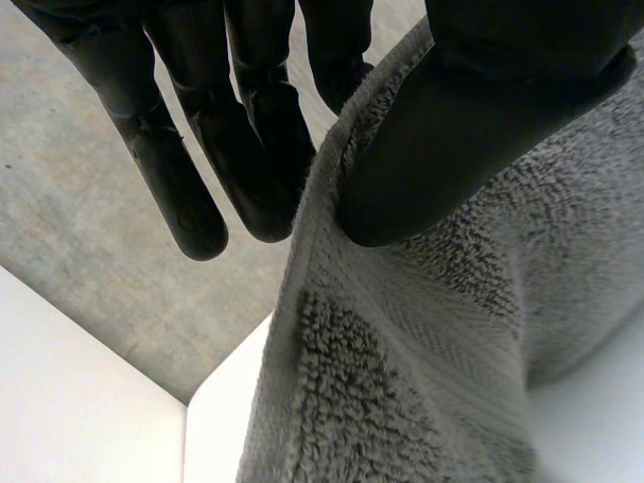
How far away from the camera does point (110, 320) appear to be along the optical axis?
706 mm

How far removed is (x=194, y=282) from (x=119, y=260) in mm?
129

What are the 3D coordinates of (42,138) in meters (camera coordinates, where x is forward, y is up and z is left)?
(0.636, 0.159, 0.431)

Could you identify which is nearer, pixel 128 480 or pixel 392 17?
pixel 128 480

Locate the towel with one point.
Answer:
(425, 360)

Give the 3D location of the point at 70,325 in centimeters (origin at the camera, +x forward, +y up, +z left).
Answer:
(67.3, -13.7, 41.2)

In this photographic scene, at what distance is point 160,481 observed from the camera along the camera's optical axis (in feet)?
1.76

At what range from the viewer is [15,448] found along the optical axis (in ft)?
1.41

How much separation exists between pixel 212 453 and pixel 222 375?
0.596 ft

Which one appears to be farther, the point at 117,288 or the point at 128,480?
the point at 117,288

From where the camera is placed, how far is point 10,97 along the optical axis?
61.7cm

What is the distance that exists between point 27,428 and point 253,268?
39.8 centimetres

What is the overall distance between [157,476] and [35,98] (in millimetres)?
578

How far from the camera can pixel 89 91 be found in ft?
2.12

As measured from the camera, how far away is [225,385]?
686 millimetres

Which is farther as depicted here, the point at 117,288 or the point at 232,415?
the point at 117,288

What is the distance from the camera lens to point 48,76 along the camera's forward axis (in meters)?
0.63

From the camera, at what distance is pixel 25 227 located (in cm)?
65.0
